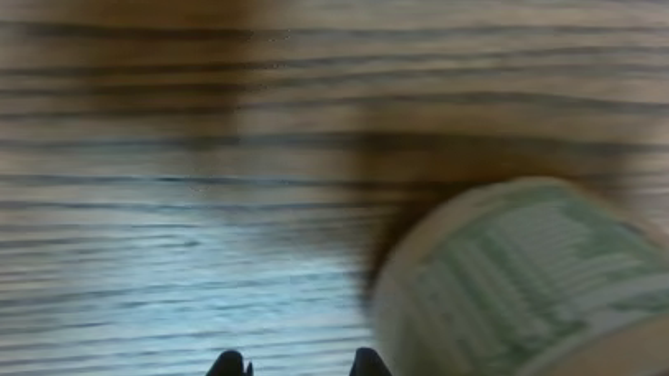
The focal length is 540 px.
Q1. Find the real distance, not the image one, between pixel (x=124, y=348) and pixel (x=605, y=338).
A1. Around 4 in

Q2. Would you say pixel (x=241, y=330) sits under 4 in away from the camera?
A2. No

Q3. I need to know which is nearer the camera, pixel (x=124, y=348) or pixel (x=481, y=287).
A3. Pixel (x=481, y=287)

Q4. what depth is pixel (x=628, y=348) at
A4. Around 3 in

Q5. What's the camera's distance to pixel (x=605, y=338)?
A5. Around 3 in

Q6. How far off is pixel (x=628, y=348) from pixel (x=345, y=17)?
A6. Around 3 in

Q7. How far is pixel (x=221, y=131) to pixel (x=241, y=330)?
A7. Around 2 in

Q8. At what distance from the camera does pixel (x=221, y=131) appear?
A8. Around 4 in

